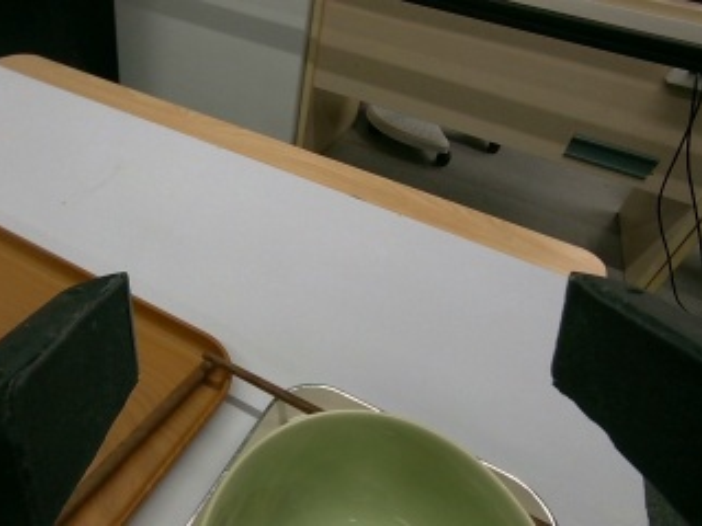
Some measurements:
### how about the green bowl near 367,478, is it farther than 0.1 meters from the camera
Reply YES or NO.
YES.

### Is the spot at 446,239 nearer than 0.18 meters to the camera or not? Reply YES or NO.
NO.

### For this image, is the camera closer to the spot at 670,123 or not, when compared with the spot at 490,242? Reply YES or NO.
NO.

